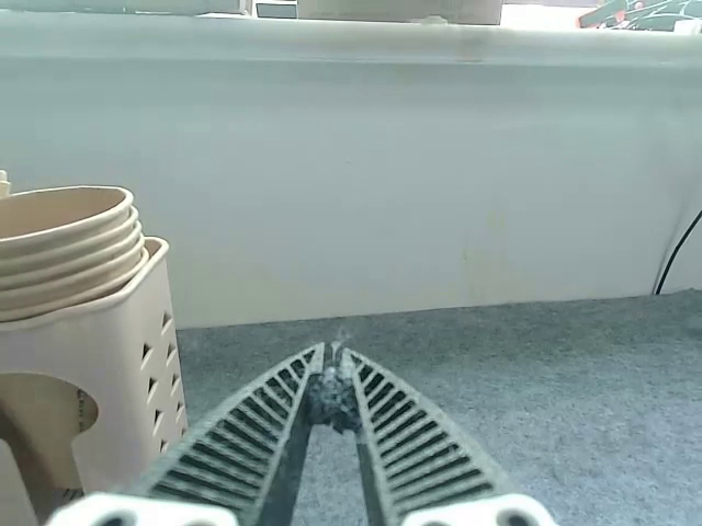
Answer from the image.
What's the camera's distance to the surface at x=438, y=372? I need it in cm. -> ~40.9 cm
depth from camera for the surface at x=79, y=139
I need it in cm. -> ~40.1 cm
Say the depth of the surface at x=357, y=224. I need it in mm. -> ~468 mm
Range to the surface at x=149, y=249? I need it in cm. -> ~21.7 cm
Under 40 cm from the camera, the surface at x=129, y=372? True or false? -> True
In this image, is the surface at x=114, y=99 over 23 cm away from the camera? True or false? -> True
